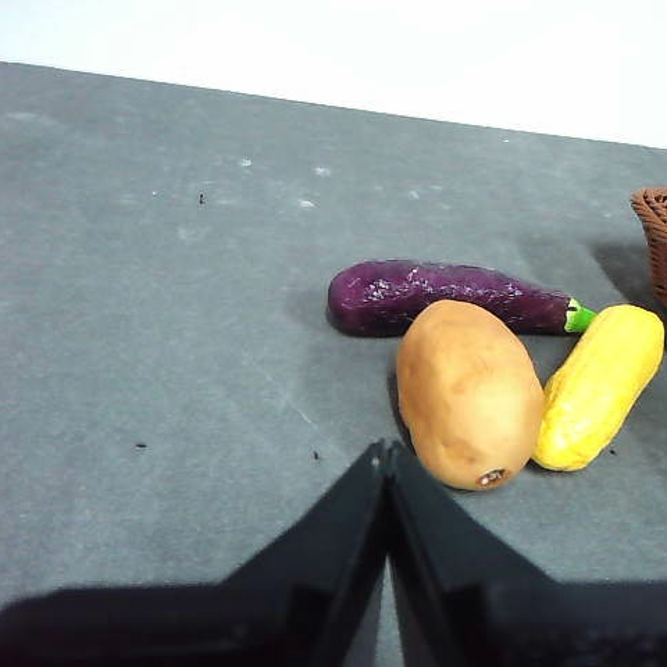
Operator: If the photo were rotated 180 degrees, would the yellow corn cob be to the right or left of the purple eggplant?
a: right
b: left
Robot: b
Operator: From the camera's viewpoint, would 'go right of the yellow corn cob' be a good hint for finding the rounded orange-brown potato?
a: no
b: yes
Robot: a
Operator: Want the rounded orange-brown potato closer to the image centre? Push it from which side, left or right?
a: right
b: left
Robot: a
